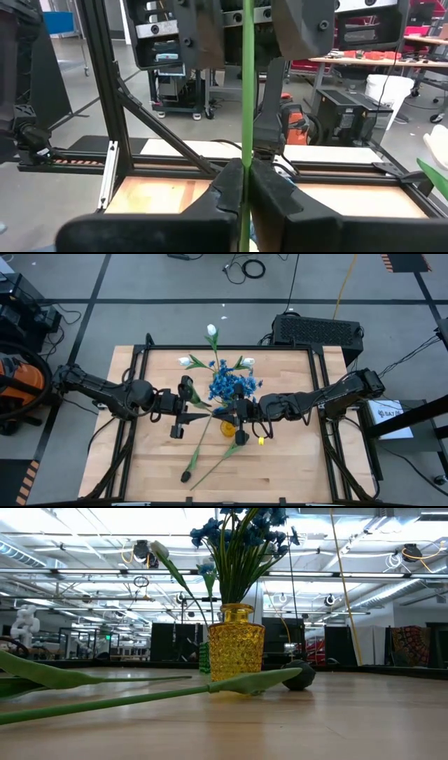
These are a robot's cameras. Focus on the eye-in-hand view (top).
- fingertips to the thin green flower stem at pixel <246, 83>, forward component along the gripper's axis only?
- 0.8cm
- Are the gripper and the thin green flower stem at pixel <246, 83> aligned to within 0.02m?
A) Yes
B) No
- B)
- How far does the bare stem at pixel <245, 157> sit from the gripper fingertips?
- 0.4cm
